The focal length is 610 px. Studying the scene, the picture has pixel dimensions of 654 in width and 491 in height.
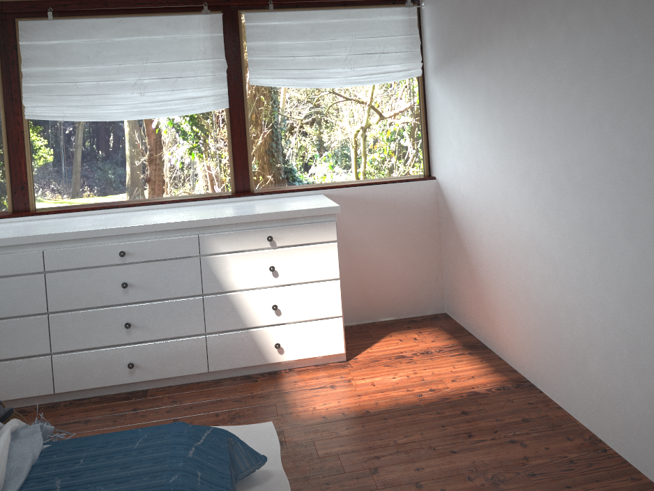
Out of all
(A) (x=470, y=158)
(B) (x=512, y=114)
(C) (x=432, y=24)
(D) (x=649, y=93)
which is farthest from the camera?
(C) (x=432, y=24)

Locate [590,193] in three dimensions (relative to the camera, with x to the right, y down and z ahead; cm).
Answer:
(104, -21, 242)

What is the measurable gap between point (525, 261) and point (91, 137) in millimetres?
2656

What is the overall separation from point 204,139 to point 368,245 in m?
1.28

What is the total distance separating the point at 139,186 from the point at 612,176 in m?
2.77

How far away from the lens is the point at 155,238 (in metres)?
3.27

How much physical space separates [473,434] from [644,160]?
4.44ft

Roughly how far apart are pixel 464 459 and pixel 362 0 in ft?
9.08

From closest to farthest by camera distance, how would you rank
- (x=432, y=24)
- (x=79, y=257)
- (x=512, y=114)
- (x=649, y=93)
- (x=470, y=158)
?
(x=649, y=93)
(x=512, y=114)
(x=79, y=257)
(x=470, y=158)
(x=432, y=24)

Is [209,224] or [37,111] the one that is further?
[37,111]

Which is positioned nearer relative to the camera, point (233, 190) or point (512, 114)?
point (512, 114)

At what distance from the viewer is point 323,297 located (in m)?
3.47

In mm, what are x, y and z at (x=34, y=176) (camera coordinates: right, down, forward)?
(-1809, -426, 3744)

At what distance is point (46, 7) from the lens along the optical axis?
3501 mm

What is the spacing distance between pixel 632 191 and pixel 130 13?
9.93 feet

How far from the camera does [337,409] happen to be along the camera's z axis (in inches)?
120

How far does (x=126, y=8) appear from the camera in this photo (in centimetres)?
359

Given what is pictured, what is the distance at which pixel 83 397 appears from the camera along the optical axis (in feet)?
11.1

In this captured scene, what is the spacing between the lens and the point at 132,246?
127 inches

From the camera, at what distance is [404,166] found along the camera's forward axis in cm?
416

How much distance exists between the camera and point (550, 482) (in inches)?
94.7

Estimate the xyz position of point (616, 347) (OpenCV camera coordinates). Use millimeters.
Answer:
(1103, 379, 2434)

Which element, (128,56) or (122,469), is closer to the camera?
(122,469)
